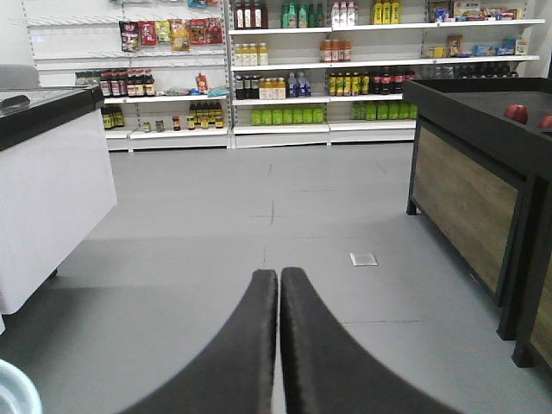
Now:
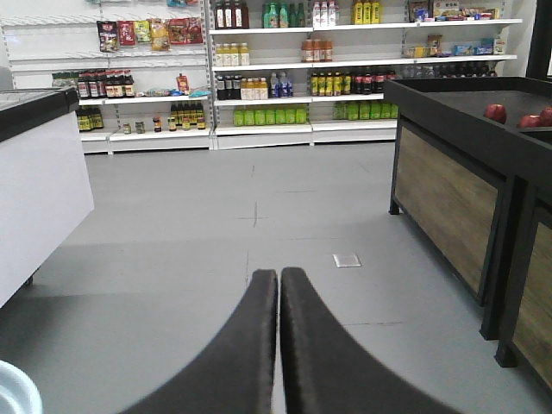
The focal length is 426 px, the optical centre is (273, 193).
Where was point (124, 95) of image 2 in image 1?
[145, 94]
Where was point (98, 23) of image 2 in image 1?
[120, 23]
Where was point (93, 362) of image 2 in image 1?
[115, 352]
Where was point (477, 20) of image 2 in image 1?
[498, 20]
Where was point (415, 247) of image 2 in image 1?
[432, 248]
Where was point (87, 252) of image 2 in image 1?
[109, 246]
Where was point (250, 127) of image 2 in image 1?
[268, 126]
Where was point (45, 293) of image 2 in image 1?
[68, 285]
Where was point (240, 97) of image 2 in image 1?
[258, 97]
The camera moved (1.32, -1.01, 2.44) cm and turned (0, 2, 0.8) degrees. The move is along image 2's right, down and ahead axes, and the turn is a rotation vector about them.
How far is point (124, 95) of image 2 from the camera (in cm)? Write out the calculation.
In image 1: (145, 94)
Lens distortion: small
Without the rotation = (145, 94) rotated by (0, -2, -0.8) degrees = (127, 95)
Parallax in x = 127 - 124 = 3 px, too small to triangulate
Estimated depth ~ 389.2 cm
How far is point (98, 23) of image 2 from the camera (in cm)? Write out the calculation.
In image 1: (120, 23)
Lens distortion: small
Without the rotation = (120, 23) rotated by (0, -2, -0.8) degrees = (101, 23)
Parallax in x = 101 - 98 = 3 px, too small to triangulate
Estimated depth ~ 386.5 cm
